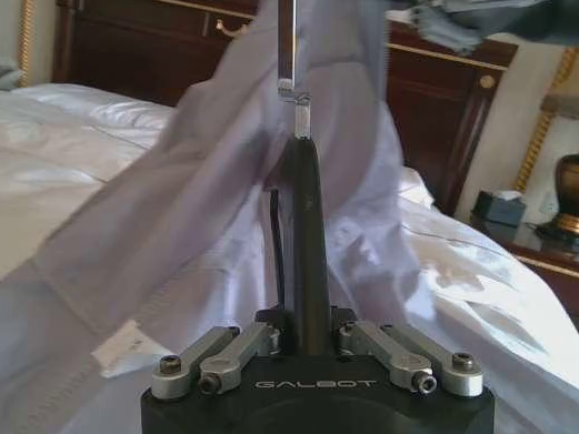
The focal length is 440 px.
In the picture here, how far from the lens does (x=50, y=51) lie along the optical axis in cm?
207.5

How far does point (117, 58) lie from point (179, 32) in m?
0.33

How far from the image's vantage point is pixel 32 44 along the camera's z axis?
209.3 cm

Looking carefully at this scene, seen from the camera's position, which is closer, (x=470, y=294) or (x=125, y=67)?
(x=470, y=294)

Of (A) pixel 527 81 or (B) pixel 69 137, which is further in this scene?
(A) pixel 527 81

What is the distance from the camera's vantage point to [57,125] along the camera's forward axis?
3.321 ft

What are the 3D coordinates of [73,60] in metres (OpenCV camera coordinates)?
(-1.006, -0.732, 2.005)

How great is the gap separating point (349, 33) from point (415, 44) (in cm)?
158.1

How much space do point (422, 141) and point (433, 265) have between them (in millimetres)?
1084

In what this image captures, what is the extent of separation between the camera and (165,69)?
191.6 cm

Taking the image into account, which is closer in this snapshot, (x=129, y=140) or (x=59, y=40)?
(x=129, y=140)

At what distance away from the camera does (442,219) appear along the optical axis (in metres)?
1.02

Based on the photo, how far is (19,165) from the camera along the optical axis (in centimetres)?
80.0

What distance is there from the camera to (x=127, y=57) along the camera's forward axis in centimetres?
194.2

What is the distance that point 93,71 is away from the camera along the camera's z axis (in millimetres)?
1997

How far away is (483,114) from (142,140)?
4.137 ft

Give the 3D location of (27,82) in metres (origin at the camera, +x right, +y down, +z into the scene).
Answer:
(-1.313, -0.674, 2.144)
